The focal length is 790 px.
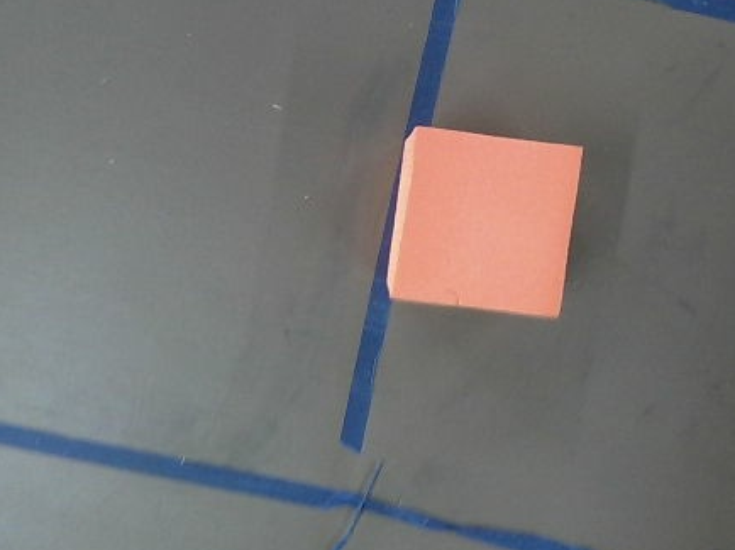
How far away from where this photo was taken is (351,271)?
336 mm

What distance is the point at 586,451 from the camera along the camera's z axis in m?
0.341

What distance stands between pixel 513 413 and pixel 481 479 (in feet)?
0.107

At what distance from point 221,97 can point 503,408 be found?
179 millimetres

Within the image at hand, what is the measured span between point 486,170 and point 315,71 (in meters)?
0.095

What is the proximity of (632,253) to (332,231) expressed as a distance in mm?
129

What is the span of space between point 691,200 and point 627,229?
3.0 centimetres

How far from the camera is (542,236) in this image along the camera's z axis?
0.909 ft

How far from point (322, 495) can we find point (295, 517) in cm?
1.6

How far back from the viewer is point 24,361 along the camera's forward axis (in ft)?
1.121

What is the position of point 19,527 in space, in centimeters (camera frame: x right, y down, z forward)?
(-15.2, 11.1, 34.8)

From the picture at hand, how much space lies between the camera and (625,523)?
343 millimetres

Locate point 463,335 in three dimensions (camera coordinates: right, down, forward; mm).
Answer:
(41, 26, 338)

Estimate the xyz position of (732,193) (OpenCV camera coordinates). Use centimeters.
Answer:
(15.6, -3.5, 33.0)

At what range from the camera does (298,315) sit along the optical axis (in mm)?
338

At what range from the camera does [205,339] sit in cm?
34.0

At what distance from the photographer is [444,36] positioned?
1.073 feet

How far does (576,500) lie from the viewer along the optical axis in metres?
0.343
